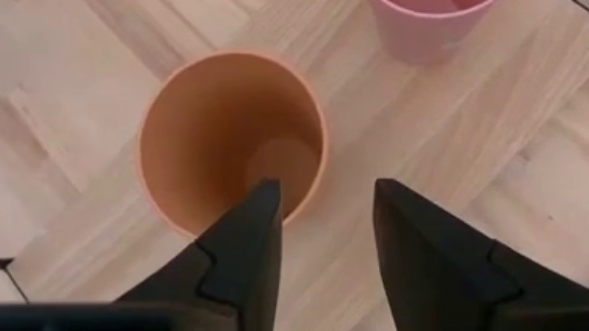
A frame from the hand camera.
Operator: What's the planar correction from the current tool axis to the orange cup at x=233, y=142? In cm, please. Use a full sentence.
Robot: The in-plane displacement from the gripper axis to the orange cup at x=233, y=142 amounts to 4.4 cm left and 6.8 cm down.
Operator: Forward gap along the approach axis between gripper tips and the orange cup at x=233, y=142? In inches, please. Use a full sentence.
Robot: The axial distance from the jaws to the orange cup at x=233, y=142 is 7.3 in.
